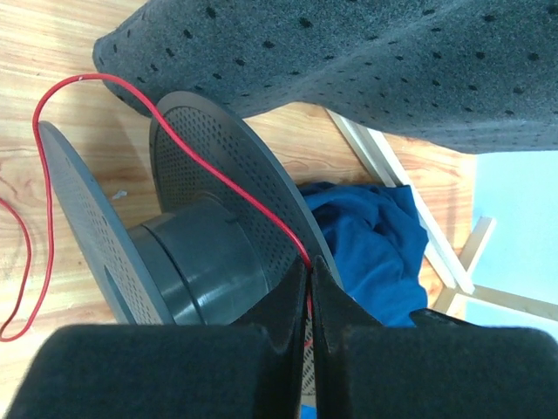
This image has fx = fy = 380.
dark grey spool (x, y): [196, 257]
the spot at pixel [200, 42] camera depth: 0.149m
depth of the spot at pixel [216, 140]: 0.179m
